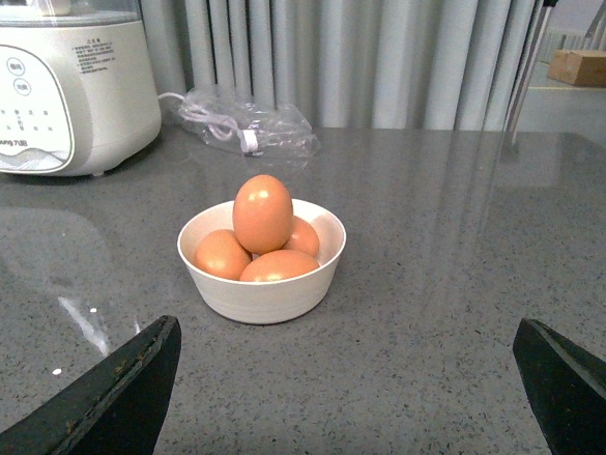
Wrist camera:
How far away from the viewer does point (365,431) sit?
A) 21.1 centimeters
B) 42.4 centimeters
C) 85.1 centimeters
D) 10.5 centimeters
A

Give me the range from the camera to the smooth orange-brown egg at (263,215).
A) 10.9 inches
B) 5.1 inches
A

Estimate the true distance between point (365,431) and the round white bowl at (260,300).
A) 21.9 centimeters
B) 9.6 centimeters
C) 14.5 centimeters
B

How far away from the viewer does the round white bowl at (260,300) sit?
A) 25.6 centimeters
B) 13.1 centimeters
A

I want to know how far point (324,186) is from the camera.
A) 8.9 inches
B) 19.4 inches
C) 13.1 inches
B

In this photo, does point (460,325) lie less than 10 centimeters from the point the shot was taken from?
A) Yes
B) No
B

